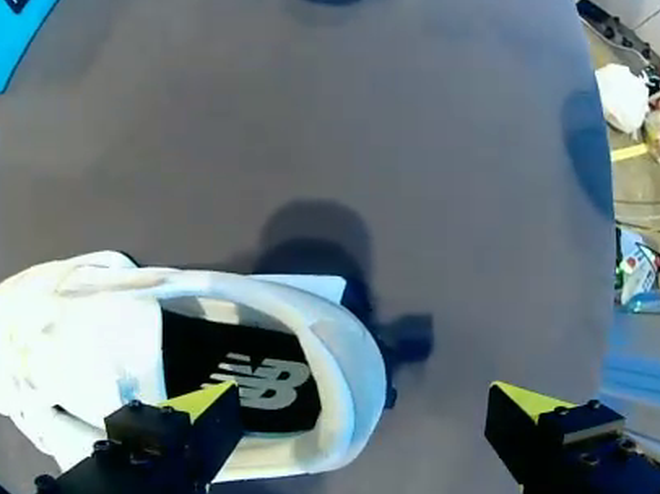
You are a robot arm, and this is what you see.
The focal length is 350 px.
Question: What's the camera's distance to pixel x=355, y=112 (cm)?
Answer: 23 cm

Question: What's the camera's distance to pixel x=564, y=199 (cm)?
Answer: 24 cm

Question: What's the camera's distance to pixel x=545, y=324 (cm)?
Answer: 22 cm

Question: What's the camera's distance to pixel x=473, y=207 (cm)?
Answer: 23 cm

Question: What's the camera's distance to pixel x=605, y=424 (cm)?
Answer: 5 cm

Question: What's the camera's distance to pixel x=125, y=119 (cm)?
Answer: 22 cm

